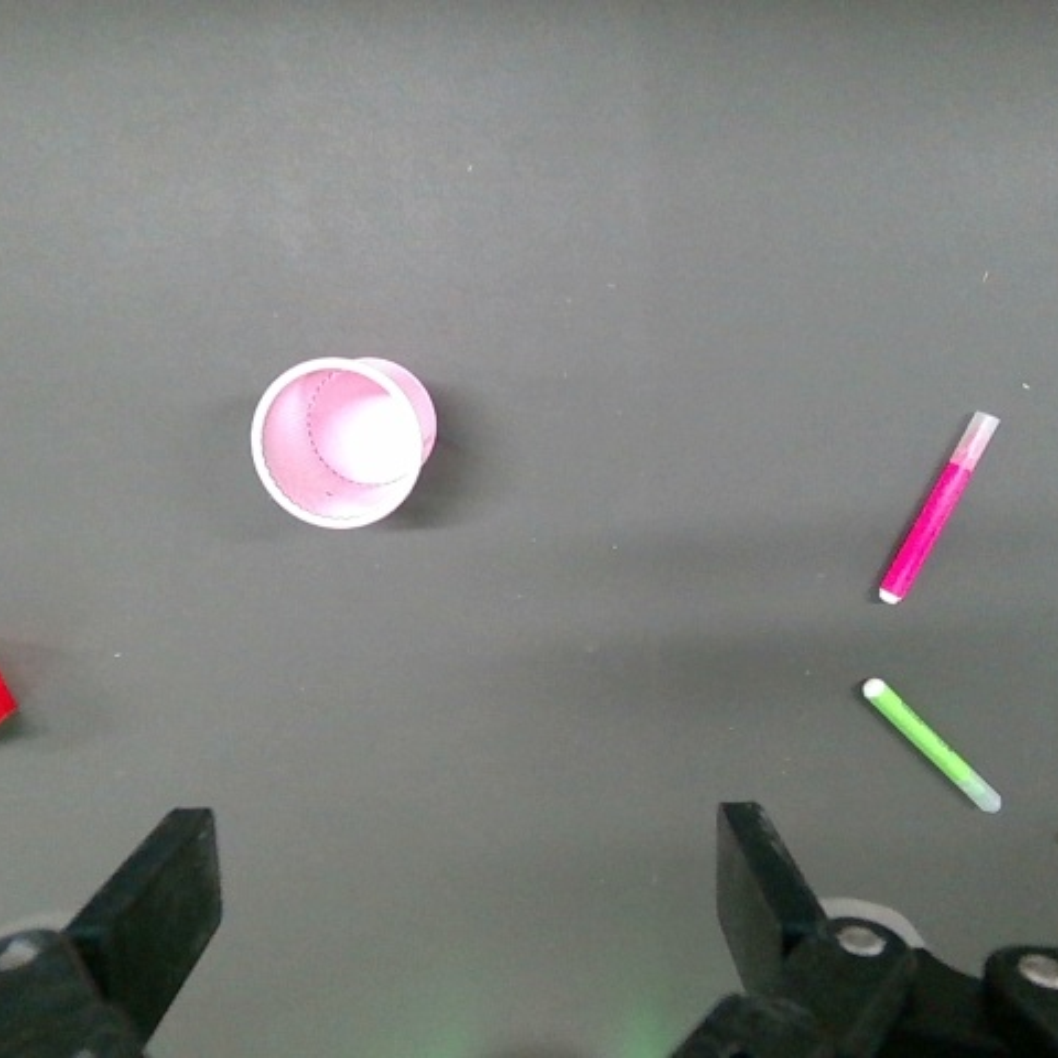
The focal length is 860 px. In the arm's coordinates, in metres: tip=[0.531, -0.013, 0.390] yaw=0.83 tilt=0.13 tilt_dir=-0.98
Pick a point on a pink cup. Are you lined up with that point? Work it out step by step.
Pink cup: pixel (344, 428)
Spot straight below the gripper: (526, 505)
Error right in the picture ≈ -0.113 m
Error up in the picture ≈ 0.052 m
Picture right, in the arm's axes = (cos(yaw), sin(yaw)) = (cos(0.83), sin(0.83)) = (0.675, 0.738)
Picture up, in the arm's axes = (-sin(yaw), cos(yaw)) = (-0.738, 0.675)
Move = error right × picture right + error up × picture up = -0.113 × (0.675, 0.738) + 0.052 × (-0.738, 0.675) = (-0.115, -0.048) m
Target = tip + move = (0.531, -0.013) + (-0.115, -0.048) = (0.416, -0.061) m
Length of the move = √((-0.115)² + (-0.048)²) = 0.125 m
Lined up (within 0.02 m)? 0.125 ≥ 0.02, so no
